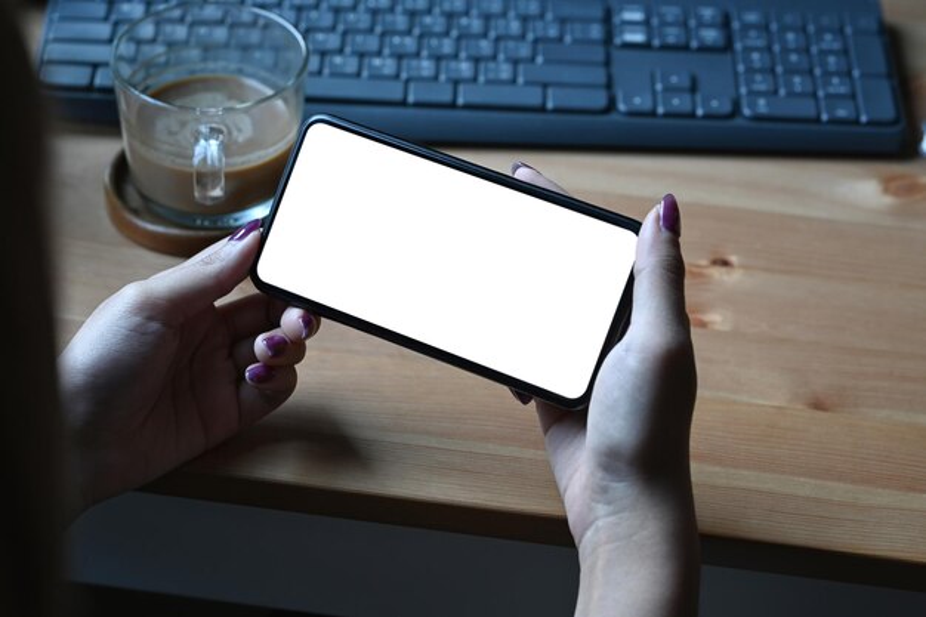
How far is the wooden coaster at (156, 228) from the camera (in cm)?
72.0
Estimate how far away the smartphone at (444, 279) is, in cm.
62.5
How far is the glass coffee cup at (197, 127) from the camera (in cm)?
72.1
